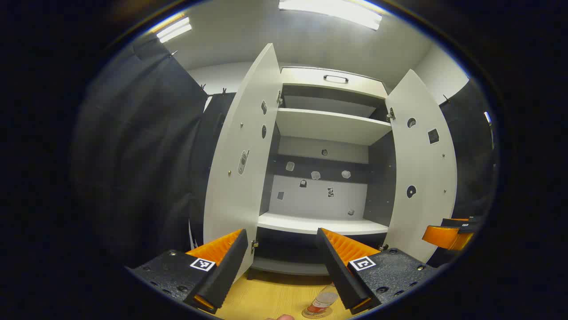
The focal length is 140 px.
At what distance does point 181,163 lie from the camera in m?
0.800

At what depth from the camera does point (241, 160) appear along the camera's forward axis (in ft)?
0.839

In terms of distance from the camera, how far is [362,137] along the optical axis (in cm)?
60.2

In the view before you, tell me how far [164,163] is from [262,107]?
0.749 meters

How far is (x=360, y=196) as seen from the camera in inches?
25.17

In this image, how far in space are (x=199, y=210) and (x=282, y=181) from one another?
69.8 cm

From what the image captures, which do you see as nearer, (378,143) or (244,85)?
(244,85)

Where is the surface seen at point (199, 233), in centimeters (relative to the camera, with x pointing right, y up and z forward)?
(-63.9, -61.8, 81.4)

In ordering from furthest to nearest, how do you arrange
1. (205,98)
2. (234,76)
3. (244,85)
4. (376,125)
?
(234,76) → (205,98) → (376,125) → (244,85)

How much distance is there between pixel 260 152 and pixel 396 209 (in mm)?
494

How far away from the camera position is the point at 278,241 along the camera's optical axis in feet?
2.037

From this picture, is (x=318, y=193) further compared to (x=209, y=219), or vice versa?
(x=318, y=193)

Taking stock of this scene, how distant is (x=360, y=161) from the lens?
0.683m

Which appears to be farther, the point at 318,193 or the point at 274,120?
the point at 318,193

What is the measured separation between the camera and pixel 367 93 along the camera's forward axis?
483mm

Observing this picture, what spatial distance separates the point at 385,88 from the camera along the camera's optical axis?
1.627 feet

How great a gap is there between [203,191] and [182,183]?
0.179 metres

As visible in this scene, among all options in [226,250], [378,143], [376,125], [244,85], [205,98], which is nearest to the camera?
[226,250]

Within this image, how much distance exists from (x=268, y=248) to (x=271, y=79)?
0.808 metres

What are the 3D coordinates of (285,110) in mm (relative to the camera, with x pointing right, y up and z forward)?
(7, 224, 504)

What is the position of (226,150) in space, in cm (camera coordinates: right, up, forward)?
(-8.5, 2.0, 20.2)

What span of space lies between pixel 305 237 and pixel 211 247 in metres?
0.652

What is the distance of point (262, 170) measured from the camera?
401 mm
